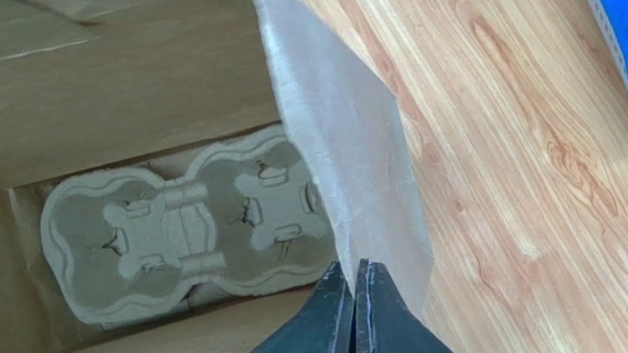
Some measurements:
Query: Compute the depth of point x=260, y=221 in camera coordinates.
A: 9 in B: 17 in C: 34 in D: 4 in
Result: B
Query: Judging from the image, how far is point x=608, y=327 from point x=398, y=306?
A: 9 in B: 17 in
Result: B
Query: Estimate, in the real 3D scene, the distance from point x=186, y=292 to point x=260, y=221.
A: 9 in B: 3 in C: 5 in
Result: B
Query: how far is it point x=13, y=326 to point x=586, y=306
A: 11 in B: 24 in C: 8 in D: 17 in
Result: D
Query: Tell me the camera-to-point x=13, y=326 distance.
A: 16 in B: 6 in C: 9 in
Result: A
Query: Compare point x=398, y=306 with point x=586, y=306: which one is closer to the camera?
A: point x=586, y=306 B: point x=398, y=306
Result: B
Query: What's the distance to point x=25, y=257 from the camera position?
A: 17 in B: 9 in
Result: A
